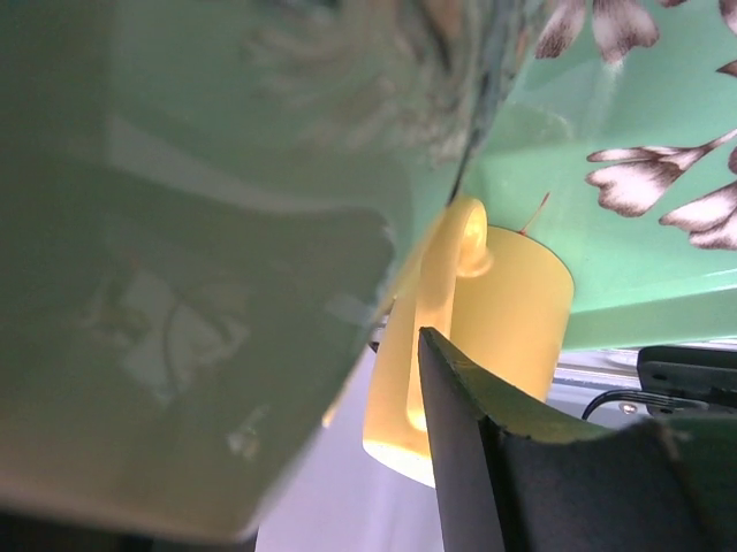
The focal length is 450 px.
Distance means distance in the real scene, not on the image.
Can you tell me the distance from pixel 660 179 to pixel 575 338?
0.322 feet

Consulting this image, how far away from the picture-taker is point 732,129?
0.402 ft

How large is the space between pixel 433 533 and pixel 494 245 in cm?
34.5

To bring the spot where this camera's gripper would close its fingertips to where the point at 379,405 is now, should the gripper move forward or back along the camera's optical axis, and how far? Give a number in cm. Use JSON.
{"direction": "forward", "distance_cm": 2.7}

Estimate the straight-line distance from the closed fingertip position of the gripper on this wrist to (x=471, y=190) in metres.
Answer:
0.077

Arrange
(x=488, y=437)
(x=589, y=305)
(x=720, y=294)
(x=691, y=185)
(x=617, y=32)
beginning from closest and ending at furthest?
(x=488, y=437) → (x=617, y=32) → (x=691, y=185) → (x=720, y=294) → (x=589, y=305)

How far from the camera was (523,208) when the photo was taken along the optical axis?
0.584 feet

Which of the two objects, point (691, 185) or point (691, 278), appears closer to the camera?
point (691, 185)

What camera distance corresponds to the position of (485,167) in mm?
167

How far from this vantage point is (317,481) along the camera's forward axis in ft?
1.050

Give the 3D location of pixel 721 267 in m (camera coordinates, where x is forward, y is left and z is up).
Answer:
(0.164, -0.130, 0.005)

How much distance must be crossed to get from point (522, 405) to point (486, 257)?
0.357 ft

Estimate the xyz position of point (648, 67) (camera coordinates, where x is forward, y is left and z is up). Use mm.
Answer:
(117, -74, 56)

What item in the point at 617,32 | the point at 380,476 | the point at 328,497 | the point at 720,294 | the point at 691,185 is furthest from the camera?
the point at 380,476

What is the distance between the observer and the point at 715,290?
6.85 inches

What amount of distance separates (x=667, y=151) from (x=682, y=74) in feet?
0.083

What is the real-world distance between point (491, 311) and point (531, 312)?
2.0 centimetres

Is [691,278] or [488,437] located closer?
[488,437]

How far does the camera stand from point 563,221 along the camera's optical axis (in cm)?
17.5

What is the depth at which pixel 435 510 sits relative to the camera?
424mm

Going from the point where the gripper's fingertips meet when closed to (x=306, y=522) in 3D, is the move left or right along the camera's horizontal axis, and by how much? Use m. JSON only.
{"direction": "left", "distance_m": 0.036}

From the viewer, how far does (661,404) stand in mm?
257

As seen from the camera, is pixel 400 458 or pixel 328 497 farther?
pixel 328 497

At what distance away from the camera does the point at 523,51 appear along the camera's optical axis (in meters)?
0.126

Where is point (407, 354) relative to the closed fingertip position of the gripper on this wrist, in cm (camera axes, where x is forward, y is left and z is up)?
(2.0, -2.0, -1.0)

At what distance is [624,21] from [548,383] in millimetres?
138

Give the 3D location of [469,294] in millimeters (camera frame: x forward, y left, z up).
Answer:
(180, -41, -5)
